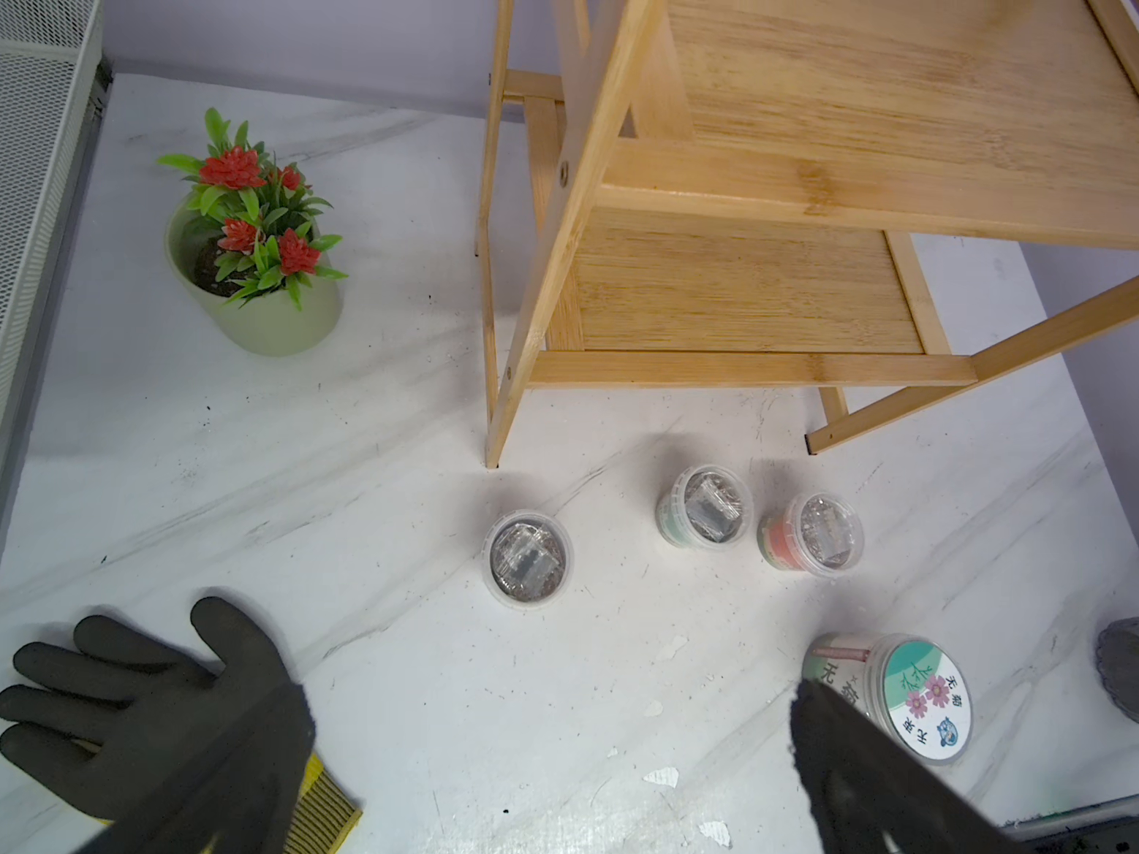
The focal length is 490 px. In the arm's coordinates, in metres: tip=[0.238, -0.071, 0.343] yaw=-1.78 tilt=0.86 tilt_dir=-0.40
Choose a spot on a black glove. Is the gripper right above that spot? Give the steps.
Black glove: at (132, 698)
Where the gripper would land: (469, 654)
Error right in the image ~ -0.219 m
Error up in the image ~ -0.023 m
Image right, in the arm's axes = (cos(yaw), sin(yaw)) = (cos(-1.78), sin(-1.78)) = (-0.208, -0.978)
Image up, in the arm's axes = (-sin(yaw), cos(yaw)) = (0.978, -0.208)
Move = error right * image right + error up * image up = -0.219 * (-0.208, -0.978) + (-0.023) * (0.978, -0.208) = (0.023, 0.219) m
Target = tip + move = (0.238, -0.071) + (0.023, 0.219) = (0.261, 0.148) m
Distance to move = sqrt(0.023**2 + 0.219**2) = 0.220 m
Lined up (within 0.02 m)? 0.220 >= 0.02, so no
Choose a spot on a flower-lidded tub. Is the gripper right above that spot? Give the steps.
Flower-lidded tub: at (892, 673)
Where the gripper would land: (469, 654)
Error right in the image ~ 0.314 m
Error up in the image ~ -0.013 m
Image right, in the arm's axes = (cos(yaw), sin(yaw)) = (cos(-1.78), sin(-1.78)) = (-0.208, -0.978)
Image up, in the arm's axes = (-sin(yaw), cos(yaw)) = (0.978, -0.208)
Move = error right * image right + error up * image up = 0.314 * (-0.208, -0.978) + (-0.013) * (0.978, -0.208) = (-0.078, -0.304) m
Target = tip + move = (0.238, -0.071) + (-0.078, -0.304) = (0.160, -0.375) m
Distance to move = sqrt((-0.078)**2 + (-0.304)**2) = 0.314 m
Lined up (within 0.02 m)? 0.314 >= 0.02, so no
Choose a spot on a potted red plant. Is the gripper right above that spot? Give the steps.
Potted red plant: at (244, 242)
Where the gripper would land: (469, 654)
Error right in the image ~ -0.171 m
Error up in the image ~ 0.246 m
Image right, in the arm's axes = (cos(yaw), sin(yaw)) = (cos(-1.78), sin(-1.78)) = (-0.208, -0.978)
Image up, in the arm's axes = (-sin(yaw), cos(yaw)) = (0.978, -0.208)
Move = error right * image right + error up * image up = -0.171 * (-0.208, -0.978) + 0.246 * (0.978, -0.208) = (0.276, 0.116) m
Target = tip + move = (0.238, -0.071) + (0.276, 0.116) = (0.514, 0.045) m
Distance to move = sqrt(0.276**2 + 0.116**2) = 0.299 m
Lined up (within 0.02 m)? 0.299 >= 0.02, so no
